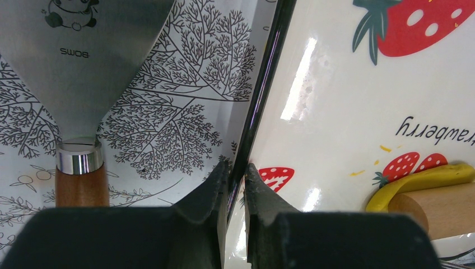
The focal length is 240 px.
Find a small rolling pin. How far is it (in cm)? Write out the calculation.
Location: (439, 207)
Edge pixels: (430, 188), (437, 238)
Size in the image = √((437 - 430)² + (238 - 188)²) = 50 px
True size ≈ 3.8 cm
Distance from the camera = focal length · true size / size in the image = 240 · 3.8 / 50 = 18.2 cm
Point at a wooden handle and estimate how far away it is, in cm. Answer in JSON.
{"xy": [81, 189], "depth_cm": 11.9}
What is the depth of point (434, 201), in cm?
19.0
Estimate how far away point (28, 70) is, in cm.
10.1
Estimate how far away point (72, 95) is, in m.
0.110
